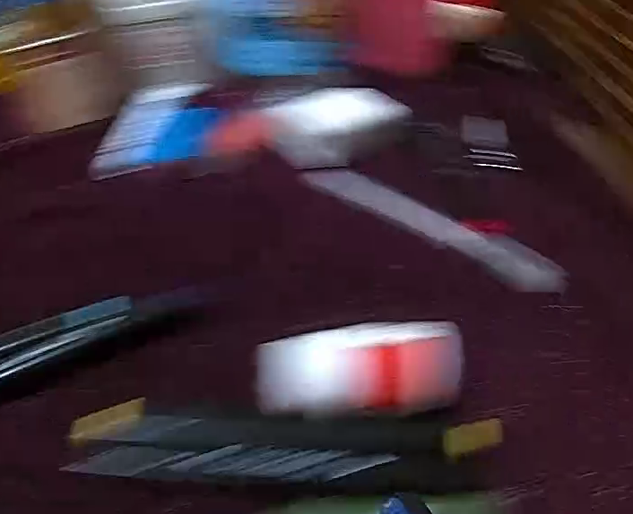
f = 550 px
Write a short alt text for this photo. A blurry view of assorted objects scattered on a dark maroon surface.
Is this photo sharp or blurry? Blurry, from motion
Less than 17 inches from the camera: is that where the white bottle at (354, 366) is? Yes
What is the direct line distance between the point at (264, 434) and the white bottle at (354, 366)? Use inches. 1.6 inches
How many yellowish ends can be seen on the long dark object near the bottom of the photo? Two
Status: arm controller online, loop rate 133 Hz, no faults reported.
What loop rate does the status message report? The status message reports a loop rate of 133 Hz.
